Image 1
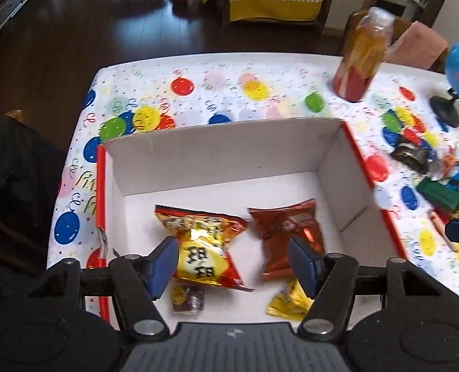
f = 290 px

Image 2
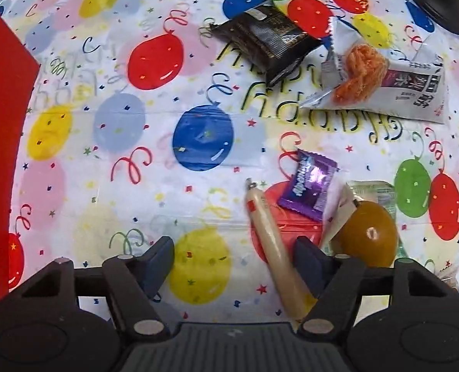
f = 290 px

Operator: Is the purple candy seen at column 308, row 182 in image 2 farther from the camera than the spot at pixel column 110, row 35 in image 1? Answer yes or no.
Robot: no
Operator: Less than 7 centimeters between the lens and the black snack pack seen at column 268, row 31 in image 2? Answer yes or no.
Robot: no
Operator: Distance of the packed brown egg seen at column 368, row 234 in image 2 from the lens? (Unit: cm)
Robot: 14.0
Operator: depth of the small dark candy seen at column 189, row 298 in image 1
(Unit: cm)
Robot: 28.2
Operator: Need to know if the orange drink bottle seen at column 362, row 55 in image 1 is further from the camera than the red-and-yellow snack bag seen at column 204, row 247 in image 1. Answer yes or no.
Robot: yes
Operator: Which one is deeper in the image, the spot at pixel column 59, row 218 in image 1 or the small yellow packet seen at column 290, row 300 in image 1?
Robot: spot at pixel column 59, row 218 in image 1
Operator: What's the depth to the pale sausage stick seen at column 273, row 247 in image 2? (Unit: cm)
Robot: 15.8
